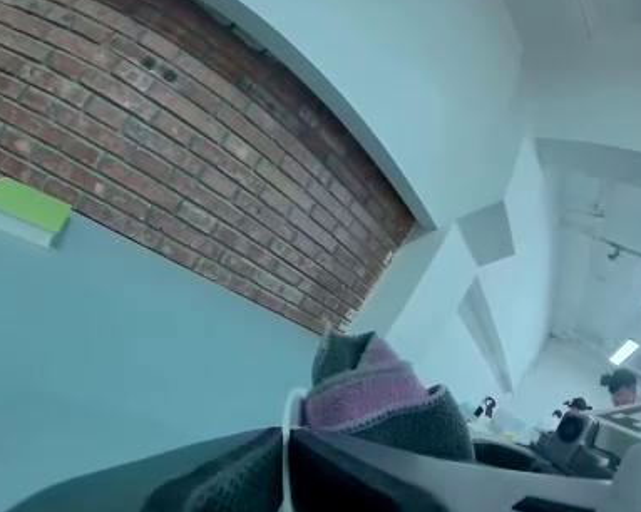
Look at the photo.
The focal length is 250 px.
Query: Tell me how far into the scene point [394, 169] sits, measured from the camera. Reply in plain English.
Result: Measured from the camera, point [394, 169] is 91.6 cm away.
Query: Relative to the camera, is point [188, 283] farther off than point [300, 273]? Write 1 for yes and 0 for no.
Result: 0
Query: Check whether the distance from the camera to point [410, 425] is below 8 cm. Write 1 for yes and 0 for no.
Result: 0
Query: How much distance separates the camera from point [56, 402]? Reply in plain English.
Result: Point [56, 402] lies at roughly 10.0 cm from the camera.
Query: how far between point [56, 402] and point [394, 169]
Reply in plain English.
Result: Point [394, 169] lies at a distance from point [56, 402] of about 101.8 cm.
